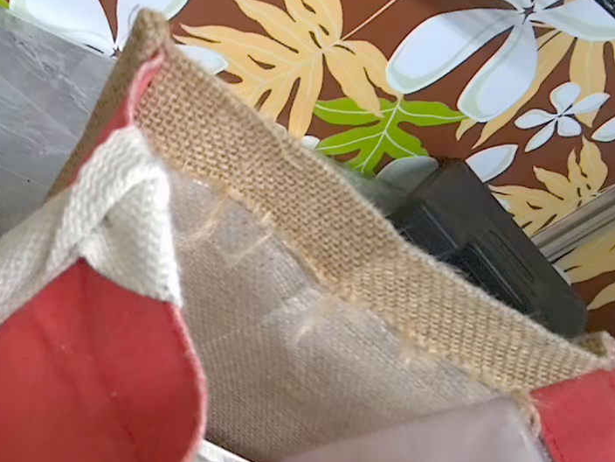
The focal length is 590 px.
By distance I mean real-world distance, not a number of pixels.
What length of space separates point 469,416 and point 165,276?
0.162 meters

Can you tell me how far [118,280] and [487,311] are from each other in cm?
14.1

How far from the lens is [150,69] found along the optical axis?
132 mm

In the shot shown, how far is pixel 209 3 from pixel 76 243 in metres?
0.521

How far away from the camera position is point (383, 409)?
256 millimetres

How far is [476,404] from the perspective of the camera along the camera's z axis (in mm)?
232

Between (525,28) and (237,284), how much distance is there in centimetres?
60.0

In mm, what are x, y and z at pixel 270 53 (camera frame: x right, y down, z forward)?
(-45, -173, 643)

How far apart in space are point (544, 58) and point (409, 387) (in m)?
0.600

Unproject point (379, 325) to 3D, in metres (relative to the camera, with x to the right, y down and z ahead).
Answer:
(0.022, 0.031, 0.221)

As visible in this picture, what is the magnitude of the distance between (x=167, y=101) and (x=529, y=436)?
0.543 ft

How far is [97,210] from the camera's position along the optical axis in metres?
0.104

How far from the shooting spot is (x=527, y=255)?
0.783 meters

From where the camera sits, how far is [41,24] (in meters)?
0.533

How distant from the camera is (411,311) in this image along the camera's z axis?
218 mm

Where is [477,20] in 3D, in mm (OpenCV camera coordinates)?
(158, -198, 693)

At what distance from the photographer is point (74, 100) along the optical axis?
477mm

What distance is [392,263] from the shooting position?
0.203 m
